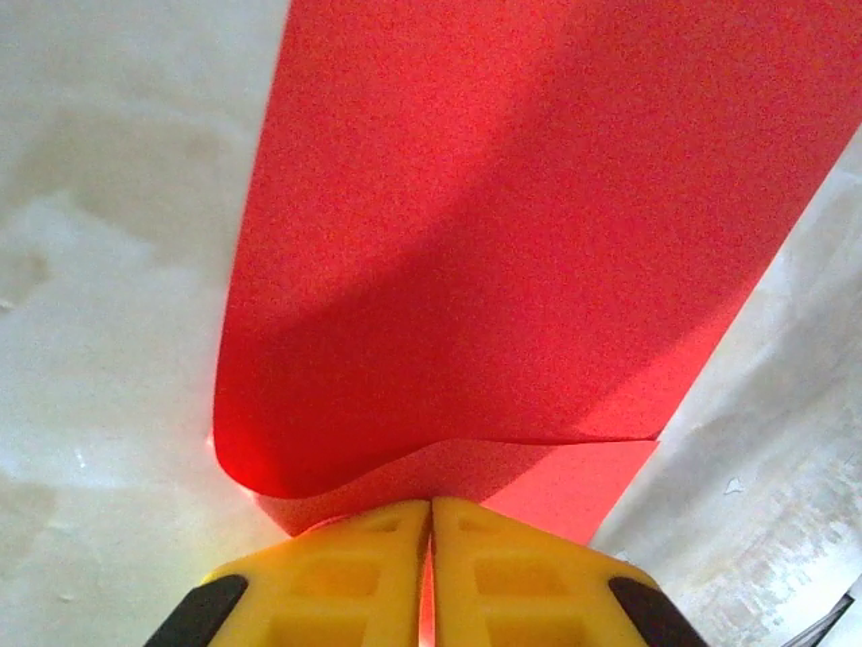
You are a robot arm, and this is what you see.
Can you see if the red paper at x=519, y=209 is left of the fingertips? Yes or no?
no

